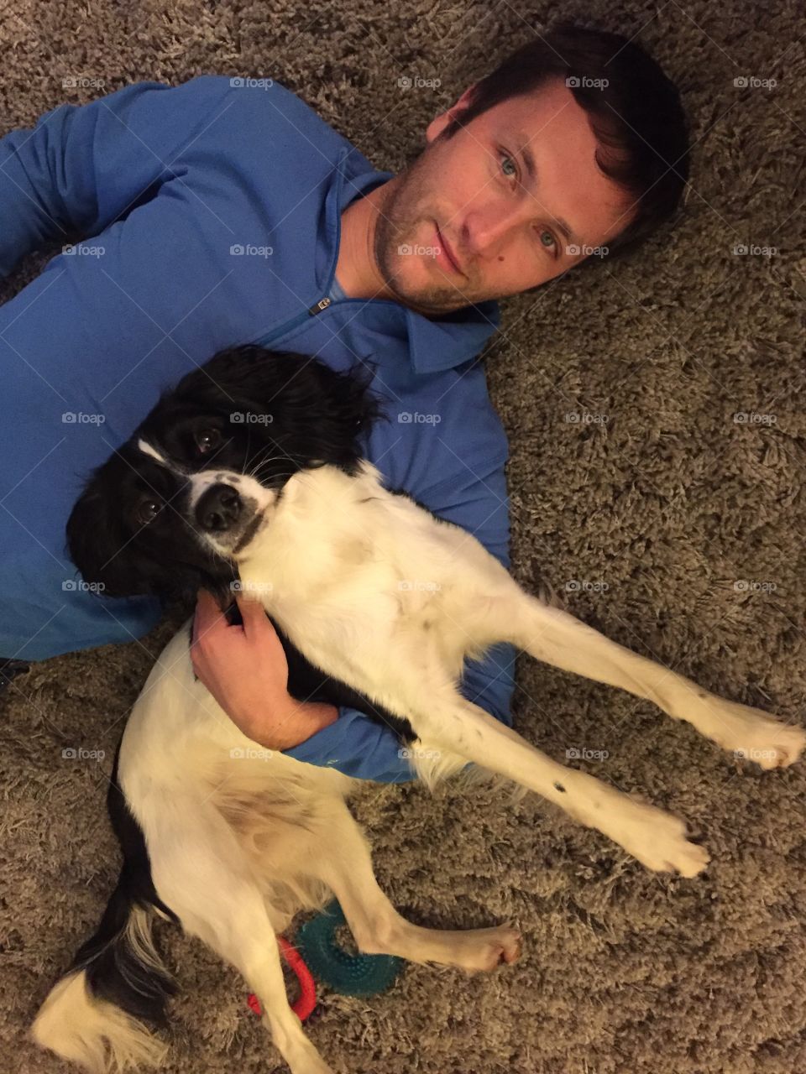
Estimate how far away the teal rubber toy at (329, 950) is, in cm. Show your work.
Edges: (304, 921), (384, 993)
Actual span ≈ 9.9 cm
Span in the image = √((384 − 304)² + (993 − 921)²) = 108 px
Focal length ≈ 920 px
Depth = focal length × actual span / span in the image = 920 × 9.9 / 108 = 84.3 cm
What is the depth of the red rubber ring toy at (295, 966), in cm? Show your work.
Edges: (295, 948), (260, 1017)
Actual span ≈ 7.0 cm
Span in the image = √((295 − 260)² + (1017 − 948)²) = 77 px
Depth = focal length × actual span / span in the image = 920 × 7.0 / 77 = 83.6 cm
